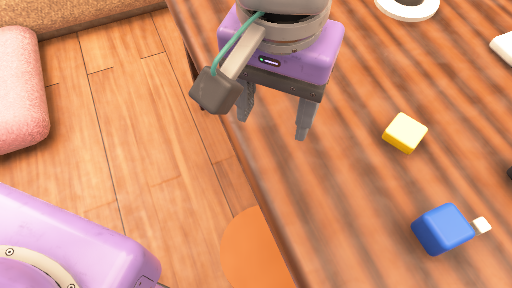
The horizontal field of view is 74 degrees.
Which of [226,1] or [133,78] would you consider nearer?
[226,1]

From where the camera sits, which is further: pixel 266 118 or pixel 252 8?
pixel 266 118

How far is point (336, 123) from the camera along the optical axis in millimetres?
549

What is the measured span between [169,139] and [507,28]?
118.2cm

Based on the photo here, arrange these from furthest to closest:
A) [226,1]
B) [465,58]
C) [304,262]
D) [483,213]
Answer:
[226,1], [465,58], [483,213], [304,262]

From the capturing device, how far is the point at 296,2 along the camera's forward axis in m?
0.212

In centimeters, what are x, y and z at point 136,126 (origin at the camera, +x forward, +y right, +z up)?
(147.6, -52.3, 7.7)

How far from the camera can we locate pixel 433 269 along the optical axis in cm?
43.5

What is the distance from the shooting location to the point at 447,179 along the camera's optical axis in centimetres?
49.9

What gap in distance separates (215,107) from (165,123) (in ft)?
4.355

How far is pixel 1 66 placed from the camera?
4.715 ft

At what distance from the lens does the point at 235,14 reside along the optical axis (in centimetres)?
27.3

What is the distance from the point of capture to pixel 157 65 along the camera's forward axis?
1656mm

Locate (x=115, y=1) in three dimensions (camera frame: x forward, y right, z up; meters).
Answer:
(1.676, -0.699, 0.709)

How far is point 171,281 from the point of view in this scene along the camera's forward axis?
3.794ft

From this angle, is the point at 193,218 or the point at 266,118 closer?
the point at 266,118

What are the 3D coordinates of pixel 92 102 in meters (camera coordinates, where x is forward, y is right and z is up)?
(1.541, -0.747, 0.190)

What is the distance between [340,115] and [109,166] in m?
1.112

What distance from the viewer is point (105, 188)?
1.329m

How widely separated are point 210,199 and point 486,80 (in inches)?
38.43

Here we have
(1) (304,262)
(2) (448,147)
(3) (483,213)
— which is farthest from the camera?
(2) (448,147)

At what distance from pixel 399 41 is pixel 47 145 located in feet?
4.629

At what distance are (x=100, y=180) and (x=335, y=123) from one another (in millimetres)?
1109
